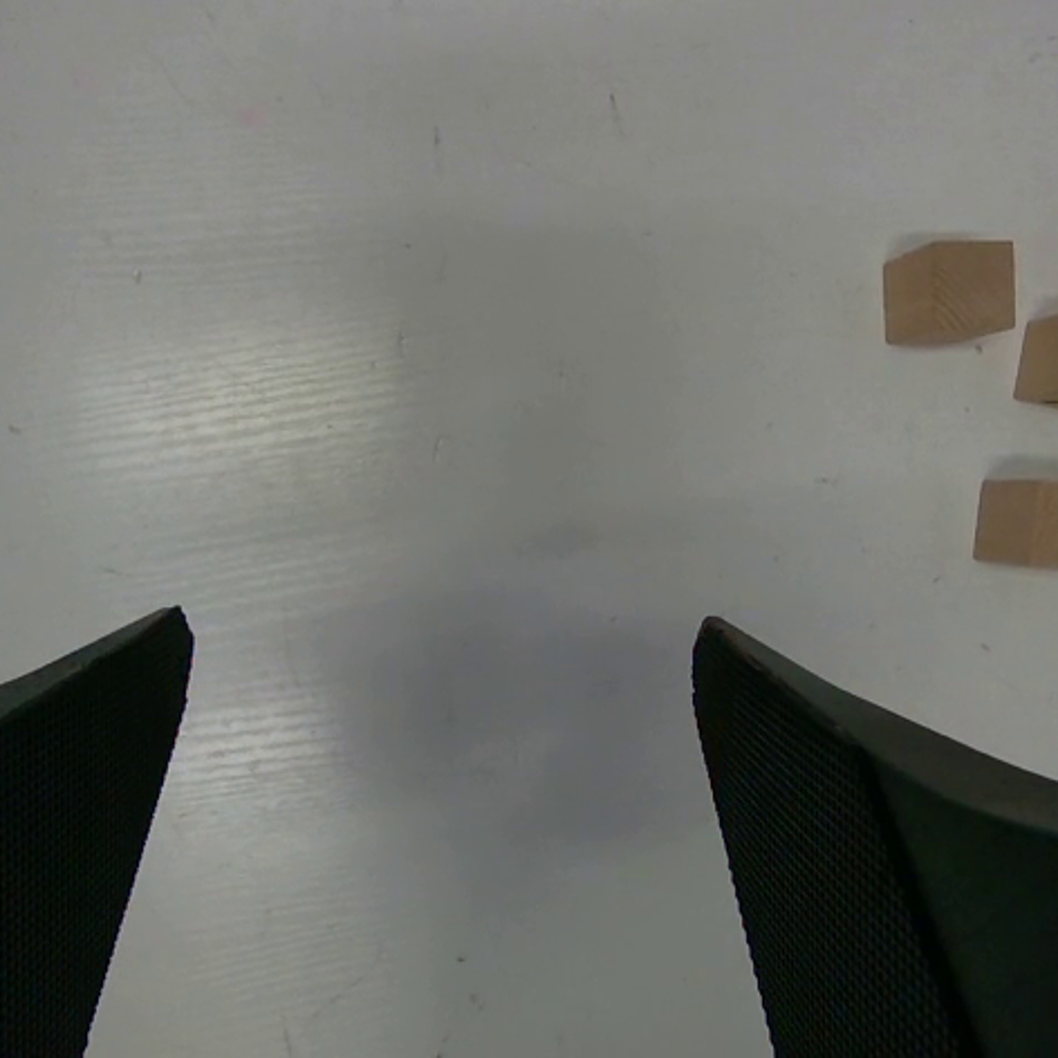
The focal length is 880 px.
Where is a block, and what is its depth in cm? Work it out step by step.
Position in the image: (949, 290)
Endpoints: (949, 240), (949, 341)
Apparent span = 341 - 240 = 101 px
True span ≈ 3.3 cm
Depth = focal length * true span / apparent span = 880 * 3.3 / 101 = 28.8 cm
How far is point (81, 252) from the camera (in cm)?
28.9
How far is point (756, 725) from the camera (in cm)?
11.4
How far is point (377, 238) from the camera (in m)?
0.299
